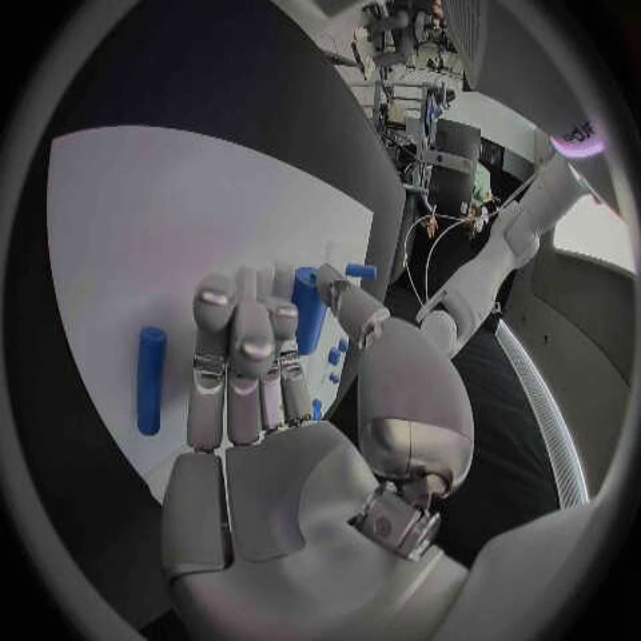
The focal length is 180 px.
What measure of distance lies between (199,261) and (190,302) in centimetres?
2.2

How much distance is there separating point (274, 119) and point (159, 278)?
117 millimetres

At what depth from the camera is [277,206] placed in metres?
0.130

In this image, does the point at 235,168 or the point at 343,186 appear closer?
the point at 235,168

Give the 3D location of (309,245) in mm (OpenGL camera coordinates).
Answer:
(-8, 60, -178)

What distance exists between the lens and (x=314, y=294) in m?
0.146

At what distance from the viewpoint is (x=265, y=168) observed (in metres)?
0.109

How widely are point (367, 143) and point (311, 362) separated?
287mm

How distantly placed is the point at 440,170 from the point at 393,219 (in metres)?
0.868

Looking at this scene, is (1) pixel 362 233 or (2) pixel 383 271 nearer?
(1) pixel 362 233

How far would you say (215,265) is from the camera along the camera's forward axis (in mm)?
103

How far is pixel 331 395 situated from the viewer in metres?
0.429

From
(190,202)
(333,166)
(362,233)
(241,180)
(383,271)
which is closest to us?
(190,202)

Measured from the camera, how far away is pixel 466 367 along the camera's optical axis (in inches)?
50.58

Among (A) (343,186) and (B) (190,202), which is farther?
(A) (343,186)

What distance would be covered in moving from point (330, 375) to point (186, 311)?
26.8 cm

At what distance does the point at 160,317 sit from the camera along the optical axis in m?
0.080

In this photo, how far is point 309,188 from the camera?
0.502 ft

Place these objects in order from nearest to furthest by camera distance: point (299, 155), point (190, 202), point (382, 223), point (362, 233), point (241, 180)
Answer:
point (190, 202), point (241, 180), point (299, 155), point (362, 233), point (382, 223)

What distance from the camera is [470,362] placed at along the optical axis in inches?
52.99

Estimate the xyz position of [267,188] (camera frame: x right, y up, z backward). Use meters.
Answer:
(-0.036, 0.077, -0.117)

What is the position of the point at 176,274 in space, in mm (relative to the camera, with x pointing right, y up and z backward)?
(-79, 20, -83)

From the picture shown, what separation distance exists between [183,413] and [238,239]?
0.110m
